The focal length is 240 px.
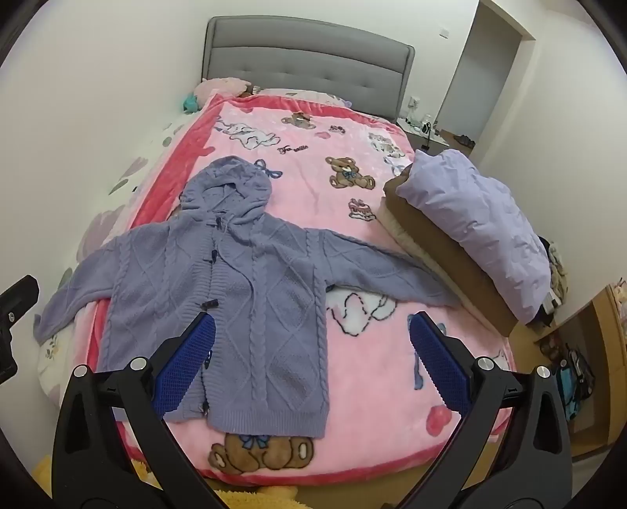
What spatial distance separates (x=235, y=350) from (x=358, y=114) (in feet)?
4.93

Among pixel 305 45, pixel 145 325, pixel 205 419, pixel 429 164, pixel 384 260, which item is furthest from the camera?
pixel 305 45

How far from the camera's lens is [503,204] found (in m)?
0.48

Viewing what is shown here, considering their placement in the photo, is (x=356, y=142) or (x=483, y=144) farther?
(x=483, y=144)

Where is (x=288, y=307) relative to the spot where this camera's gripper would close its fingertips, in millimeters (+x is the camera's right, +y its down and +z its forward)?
(-52, 95, 382)

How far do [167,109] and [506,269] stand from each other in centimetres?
165.9

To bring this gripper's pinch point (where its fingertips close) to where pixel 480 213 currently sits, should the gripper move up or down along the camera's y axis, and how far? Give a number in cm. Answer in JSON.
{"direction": "up", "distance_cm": 11.9}

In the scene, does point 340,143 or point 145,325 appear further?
point 340,143

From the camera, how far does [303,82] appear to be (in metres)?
1.43

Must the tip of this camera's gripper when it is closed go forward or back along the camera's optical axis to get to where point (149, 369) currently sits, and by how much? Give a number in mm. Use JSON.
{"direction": "back", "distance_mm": 66}

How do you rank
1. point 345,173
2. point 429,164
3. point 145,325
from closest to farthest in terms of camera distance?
1. point 145,325
2. point 429,164
3. point 345,173

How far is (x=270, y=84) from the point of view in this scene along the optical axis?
141.9 cm

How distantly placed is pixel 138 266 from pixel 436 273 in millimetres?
795

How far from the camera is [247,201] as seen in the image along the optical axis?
68.1 centimetres

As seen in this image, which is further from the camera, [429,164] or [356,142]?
[356,142]

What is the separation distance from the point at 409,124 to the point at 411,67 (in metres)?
0.53

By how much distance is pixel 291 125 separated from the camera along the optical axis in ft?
3.68

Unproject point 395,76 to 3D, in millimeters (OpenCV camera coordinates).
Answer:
(639, -1305, 1417)

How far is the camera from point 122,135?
0.70m

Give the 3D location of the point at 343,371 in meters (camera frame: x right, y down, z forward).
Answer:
(0.065, 0.256, 0.449)

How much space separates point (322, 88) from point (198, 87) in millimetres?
873

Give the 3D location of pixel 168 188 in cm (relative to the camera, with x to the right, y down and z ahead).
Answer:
(-47.9, -19.9, 68.4)

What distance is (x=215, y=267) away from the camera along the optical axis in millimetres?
521

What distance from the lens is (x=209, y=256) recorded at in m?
0.54

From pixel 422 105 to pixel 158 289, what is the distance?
2.29m

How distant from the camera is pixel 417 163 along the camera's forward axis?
612 mm

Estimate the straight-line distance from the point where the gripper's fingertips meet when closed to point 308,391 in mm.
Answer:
356
